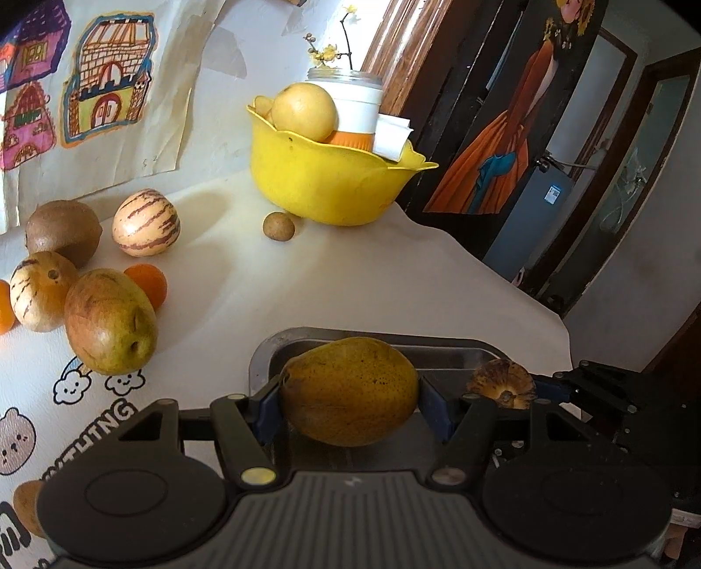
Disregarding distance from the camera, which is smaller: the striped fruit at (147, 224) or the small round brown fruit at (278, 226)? small round brown fruit
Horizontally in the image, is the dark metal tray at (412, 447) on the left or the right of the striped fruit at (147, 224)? right
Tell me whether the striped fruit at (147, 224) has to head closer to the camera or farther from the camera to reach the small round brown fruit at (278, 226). farther
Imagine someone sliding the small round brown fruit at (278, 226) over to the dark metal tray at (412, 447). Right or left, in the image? right
